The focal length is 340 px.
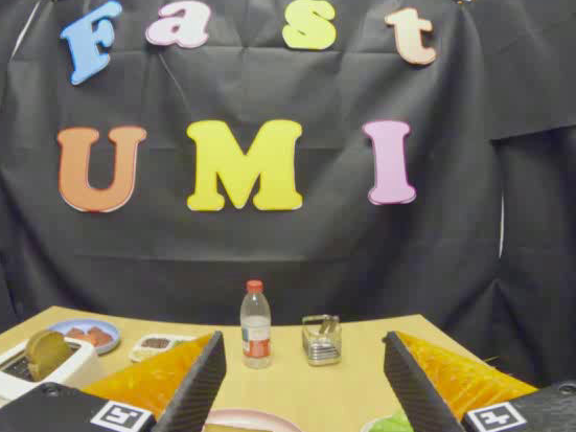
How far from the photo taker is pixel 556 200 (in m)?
0.775

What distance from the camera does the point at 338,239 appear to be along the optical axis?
3.476ft

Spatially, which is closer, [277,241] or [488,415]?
[488,415]

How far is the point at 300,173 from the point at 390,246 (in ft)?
1.334

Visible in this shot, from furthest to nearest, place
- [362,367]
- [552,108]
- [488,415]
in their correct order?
[552,108]
[362,367]
[488,415]

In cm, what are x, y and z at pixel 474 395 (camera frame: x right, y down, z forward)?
(5.8, 7.0, 8.2)

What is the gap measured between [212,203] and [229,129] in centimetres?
26.9

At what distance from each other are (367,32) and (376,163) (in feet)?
1.827

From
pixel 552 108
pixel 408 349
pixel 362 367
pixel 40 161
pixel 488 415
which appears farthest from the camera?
pixel 40 161

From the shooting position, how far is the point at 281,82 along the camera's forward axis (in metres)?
1.015

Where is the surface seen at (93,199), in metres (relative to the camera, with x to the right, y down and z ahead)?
(-0.629, -0.046, 0.954)

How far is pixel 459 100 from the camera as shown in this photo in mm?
1022

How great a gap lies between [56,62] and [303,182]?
1.059 metres

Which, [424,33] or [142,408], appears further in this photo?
[424,33]

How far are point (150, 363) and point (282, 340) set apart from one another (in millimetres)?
786

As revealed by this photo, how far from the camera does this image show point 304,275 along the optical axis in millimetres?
1061

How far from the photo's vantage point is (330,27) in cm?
100.7

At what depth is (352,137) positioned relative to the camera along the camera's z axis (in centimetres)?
104.5

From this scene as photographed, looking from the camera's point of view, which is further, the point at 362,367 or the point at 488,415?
the point at 362,367

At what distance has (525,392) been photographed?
2.93 inches

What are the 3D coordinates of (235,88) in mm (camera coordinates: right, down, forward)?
(-175, -463, 1000)

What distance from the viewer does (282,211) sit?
104.9 centimetres

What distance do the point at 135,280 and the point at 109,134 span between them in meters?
0.542
